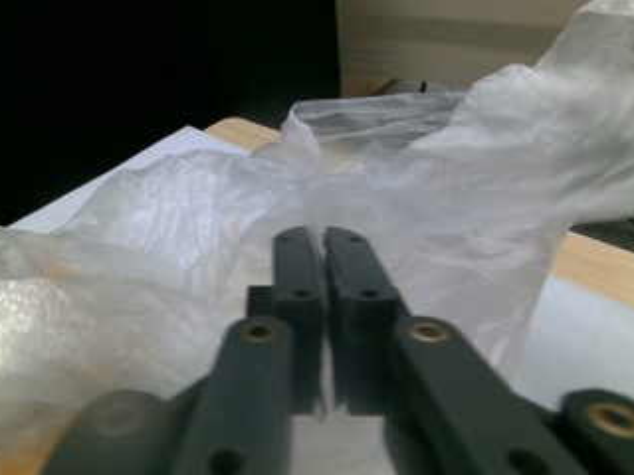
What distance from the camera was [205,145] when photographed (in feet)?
1.72

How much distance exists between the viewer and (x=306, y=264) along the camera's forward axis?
91 mm

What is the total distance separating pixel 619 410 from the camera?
0.06 metres

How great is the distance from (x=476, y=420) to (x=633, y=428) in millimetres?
20

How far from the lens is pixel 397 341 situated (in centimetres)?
6.7

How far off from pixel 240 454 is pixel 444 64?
1.59 meters

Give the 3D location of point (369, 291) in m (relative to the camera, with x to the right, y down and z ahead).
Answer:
(0.009, 0.010, 0.080)

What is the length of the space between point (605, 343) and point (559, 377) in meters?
0.04

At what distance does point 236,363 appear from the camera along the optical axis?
0.06 metres

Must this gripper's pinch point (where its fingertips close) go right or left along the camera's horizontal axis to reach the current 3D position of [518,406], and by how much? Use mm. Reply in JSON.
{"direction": "right", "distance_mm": 25}

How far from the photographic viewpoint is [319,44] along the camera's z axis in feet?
4.17

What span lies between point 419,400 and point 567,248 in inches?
13.09

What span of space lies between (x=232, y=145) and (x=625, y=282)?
40.8 centimetres

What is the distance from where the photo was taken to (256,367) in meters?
0.06

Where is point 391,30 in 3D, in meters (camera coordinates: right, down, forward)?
(0.250, -0.706, 1.487)

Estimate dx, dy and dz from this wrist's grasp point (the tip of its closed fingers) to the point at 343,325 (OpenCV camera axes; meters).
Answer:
(0.006, 0.009, -0.035)

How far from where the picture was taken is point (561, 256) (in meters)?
0.33

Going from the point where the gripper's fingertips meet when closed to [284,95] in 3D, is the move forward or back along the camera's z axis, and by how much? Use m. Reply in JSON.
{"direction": "forward", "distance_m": 1.109}

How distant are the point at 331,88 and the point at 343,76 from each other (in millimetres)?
401

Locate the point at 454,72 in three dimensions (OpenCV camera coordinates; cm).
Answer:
(45.0, -54.6, 145.9)

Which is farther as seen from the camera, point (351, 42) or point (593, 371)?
point (351, 42)

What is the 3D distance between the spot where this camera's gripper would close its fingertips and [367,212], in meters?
0.04

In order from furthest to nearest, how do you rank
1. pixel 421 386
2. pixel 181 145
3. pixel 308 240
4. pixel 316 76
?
pixel 316 76 → pixel 181 145 → pixel 308 240 → pixel 421 386

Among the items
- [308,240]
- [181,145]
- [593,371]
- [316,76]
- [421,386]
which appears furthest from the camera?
[316,76]

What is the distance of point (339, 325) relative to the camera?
0.260 ft

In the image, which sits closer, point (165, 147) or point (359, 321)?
point (359, 321)

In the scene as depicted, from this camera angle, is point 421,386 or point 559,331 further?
point 559,331
